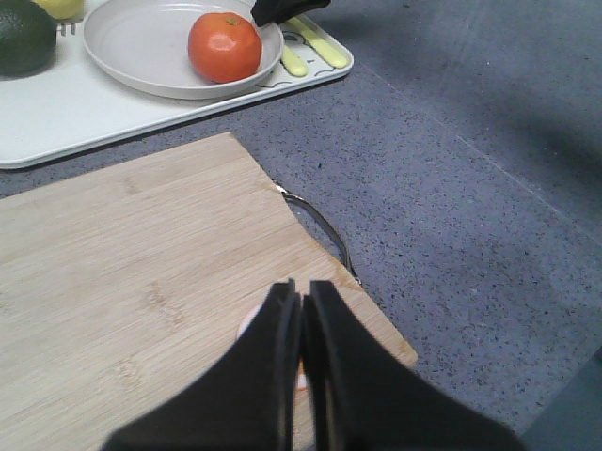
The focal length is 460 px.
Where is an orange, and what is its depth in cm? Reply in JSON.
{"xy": [224, 48], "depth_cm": 42.0}
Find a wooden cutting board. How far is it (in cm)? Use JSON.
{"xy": [142, 283], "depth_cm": 29.0}
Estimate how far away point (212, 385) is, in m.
0.07
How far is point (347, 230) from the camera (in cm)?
36.3
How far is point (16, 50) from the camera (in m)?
0.40
